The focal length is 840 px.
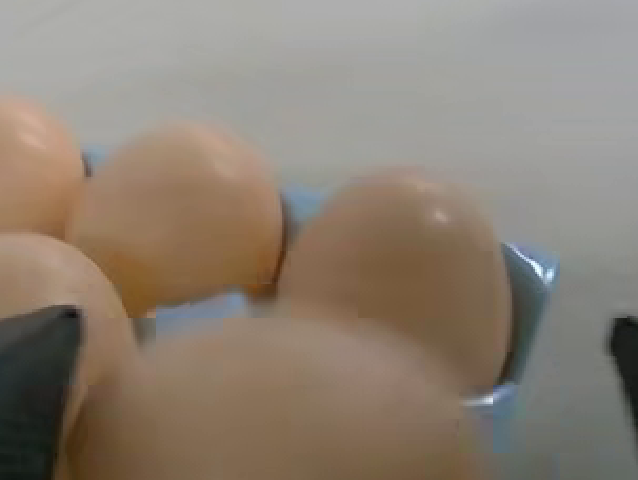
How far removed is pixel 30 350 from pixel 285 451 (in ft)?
0.091

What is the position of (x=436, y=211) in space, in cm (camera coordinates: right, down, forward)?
(1.9, -0.4, 13.4)

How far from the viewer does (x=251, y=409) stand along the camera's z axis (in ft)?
0.288

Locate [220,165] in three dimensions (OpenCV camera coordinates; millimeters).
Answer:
(-18, -13, 152)

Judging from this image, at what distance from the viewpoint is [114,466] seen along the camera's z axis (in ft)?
0.289

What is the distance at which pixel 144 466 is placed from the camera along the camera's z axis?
86 millimetres

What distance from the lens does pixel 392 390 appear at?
89mm

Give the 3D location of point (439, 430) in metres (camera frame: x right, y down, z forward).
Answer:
(0.013, 0.020, 0.087)

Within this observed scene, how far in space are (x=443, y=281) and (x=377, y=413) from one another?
0.149 ft

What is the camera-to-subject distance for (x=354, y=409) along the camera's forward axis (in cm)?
8.7

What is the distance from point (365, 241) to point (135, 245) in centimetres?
4.1

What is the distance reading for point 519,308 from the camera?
14.5cm

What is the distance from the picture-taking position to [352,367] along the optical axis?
91 mm

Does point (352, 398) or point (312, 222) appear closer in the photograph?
point (352, 398)

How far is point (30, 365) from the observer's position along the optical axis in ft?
0.266

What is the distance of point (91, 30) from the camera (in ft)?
1.133

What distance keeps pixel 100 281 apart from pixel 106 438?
0.130 ft

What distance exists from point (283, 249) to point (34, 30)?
0.801ft

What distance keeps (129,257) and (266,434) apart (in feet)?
0.216
